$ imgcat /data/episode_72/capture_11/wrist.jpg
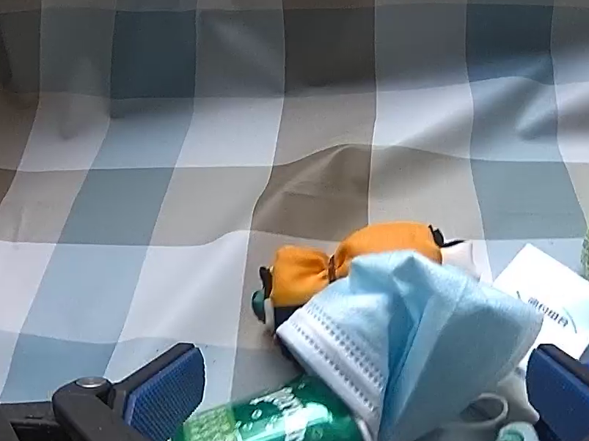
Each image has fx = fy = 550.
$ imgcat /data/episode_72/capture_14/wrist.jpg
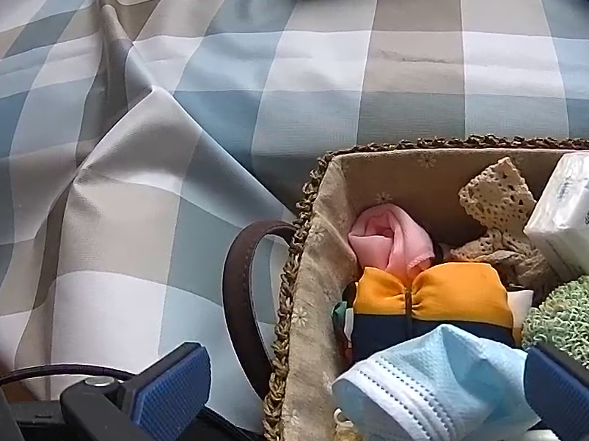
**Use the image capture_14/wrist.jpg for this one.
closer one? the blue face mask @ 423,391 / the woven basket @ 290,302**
the blue face mask

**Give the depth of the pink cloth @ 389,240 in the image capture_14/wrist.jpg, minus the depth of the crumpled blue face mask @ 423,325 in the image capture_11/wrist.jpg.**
11.2 cm

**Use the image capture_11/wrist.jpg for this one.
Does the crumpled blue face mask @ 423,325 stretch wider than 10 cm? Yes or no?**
no

